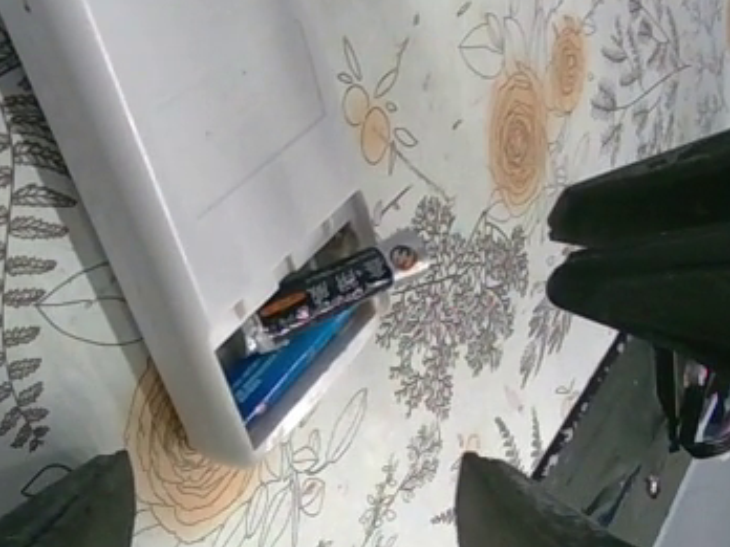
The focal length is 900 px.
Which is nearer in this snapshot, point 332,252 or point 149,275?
point 149,275

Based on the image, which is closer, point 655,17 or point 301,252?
point 301,252

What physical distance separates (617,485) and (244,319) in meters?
0.271

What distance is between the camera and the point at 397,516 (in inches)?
9.05

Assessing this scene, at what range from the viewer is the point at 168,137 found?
13.1 cm

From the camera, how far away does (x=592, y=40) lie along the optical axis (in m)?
0.316

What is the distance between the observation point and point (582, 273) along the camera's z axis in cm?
17.0

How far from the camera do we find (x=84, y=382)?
14.2 cm

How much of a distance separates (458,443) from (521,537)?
0.155m

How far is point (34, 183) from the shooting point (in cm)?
13.3

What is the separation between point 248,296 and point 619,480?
27.2 cm

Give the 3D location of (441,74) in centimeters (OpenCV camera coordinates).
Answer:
(1.8, -4.9, 23.3)

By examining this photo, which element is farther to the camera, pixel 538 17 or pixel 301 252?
pixel 538 17

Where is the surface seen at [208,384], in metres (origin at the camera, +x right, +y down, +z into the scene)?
(-0.026, 0.018, 0.146)

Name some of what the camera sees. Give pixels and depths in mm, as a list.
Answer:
- blue battery (294, 372): 168 mm
- dark battery (334, 283): 167 mm
- remote (175, 86): 131 mm

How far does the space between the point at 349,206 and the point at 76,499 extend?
8.4 cm

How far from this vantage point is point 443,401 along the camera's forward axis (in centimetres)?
24.6

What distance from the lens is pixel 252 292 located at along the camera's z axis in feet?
0.502
